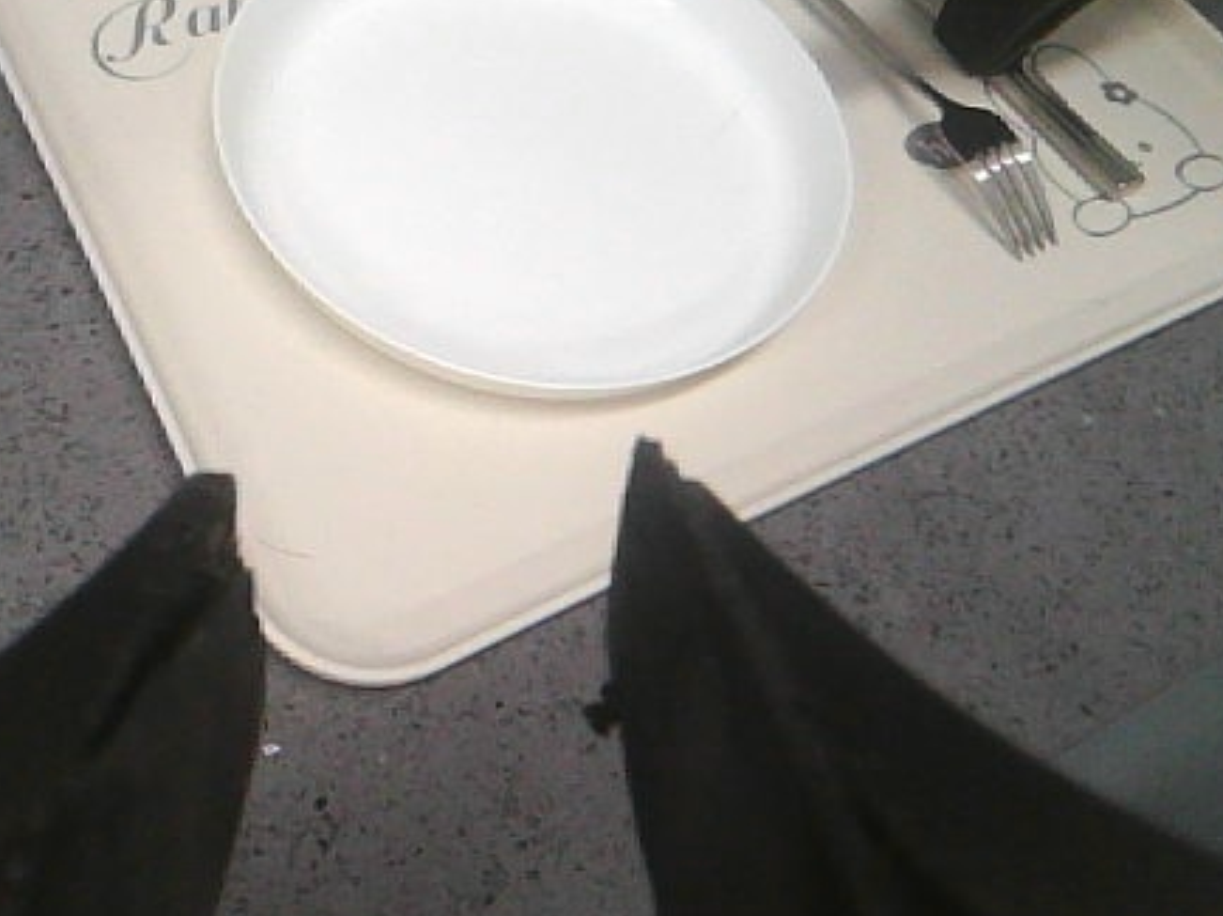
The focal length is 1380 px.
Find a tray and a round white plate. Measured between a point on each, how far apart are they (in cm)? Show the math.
Tray: pixel (429, 514), depth: about 33.5 cm
Round white plate: pixel (522, 136), depth: about 40.7 cm
Gap in the image plane: about 10.1 cm
Depth gap = 40.7 - 33.5 = 7.2 cm
Straight-line distance = sqrt(gap in the image plane^2 + depth gap^2) = sqrt(10.1^2 + 7.2^2) = 12.4 cm
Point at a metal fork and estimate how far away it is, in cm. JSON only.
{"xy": [998, 164], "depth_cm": 42.4}
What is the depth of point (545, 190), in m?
0.396
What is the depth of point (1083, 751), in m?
0.323
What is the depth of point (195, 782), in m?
0.095
